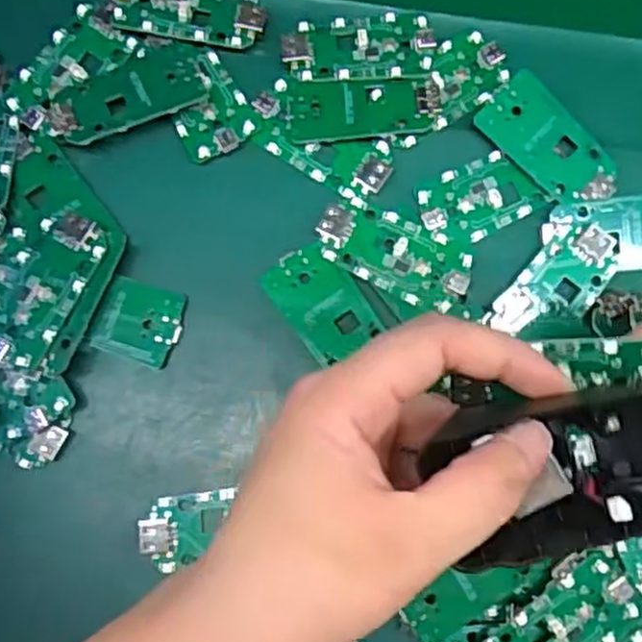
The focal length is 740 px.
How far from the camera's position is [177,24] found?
31.4 centimetres

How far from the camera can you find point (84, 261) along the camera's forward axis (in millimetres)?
295

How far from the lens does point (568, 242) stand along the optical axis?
11.71 inches

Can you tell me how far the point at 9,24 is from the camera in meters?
0.320

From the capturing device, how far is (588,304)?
29.5 centimetres

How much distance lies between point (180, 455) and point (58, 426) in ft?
0.160

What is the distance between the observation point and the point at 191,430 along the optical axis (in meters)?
0.302

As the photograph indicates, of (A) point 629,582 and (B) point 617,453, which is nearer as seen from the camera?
(B) point 617,453

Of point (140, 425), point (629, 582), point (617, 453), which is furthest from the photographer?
point (140, 425)

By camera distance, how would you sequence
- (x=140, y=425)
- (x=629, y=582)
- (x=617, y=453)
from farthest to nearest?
(x=140, y=425), (x=629, y=582), (x=617, y=453)

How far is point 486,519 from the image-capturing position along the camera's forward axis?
0.191m

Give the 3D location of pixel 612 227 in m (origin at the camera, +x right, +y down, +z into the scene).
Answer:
(0.119, -0.038, 0.298)

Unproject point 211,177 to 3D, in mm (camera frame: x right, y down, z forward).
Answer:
(-46, -60, 311)

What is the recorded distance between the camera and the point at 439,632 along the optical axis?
0.896 feet

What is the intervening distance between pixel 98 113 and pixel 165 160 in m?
0.032

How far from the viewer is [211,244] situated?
1.011 ft

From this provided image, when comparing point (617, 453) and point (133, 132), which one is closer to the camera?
point (617, 453)

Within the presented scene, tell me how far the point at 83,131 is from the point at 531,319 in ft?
0.644

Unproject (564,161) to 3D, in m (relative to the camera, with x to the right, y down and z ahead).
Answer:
(0.101, -0.066, 0.303)

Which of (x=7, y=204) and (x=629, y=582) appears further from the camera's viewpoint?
(x=7, y=204)

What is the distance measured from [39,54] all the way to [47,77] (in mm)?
11

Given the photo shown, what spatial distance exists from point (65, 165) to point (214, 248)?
2.81 inches
